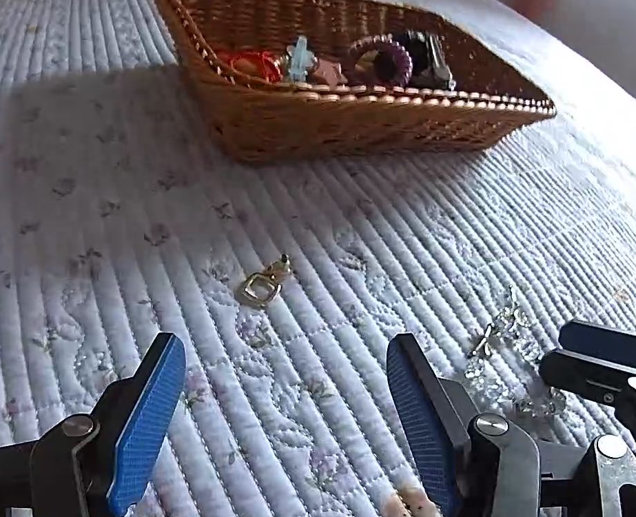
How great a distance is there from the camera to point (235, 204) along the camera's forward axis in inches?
8.31

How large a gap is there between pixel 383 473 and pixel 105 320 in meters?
0.120

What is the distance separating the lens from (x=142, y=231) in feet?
0.599

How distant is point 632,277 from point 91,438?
0.370m

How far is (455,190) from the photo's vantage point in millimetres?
274

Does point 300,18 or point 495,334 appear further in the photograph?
point 300,18

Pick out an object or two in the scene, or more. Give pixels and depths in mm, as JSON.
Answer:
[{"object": "small gold earring", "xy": [262, 286], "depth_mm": 185}, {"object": "quilted white bed", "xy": [37, 145], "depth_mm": 197}]

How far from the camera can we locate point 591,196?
34.7 centimetres

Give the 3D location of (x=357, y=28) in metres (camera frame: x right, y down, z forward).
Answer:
(0.039, -0.208, 0.347)

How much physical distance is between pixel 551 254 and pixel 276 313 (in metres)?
0.200

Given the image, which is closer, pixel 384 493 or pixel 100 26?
pixel 384 493

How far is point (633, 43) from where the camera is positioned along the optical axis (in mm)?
1324

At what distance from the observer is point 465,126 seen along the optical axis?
273 millimetres

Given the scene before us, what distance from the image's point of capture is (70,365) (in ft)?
0.438

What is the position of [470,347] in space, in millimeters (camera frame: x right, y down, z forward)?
(73, 43, 193)

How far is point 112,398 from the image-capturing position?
3.26 inches

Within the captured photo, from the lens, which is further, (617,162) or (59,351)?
(617,162)

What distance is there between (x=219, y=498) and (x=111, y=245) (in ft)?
0.378
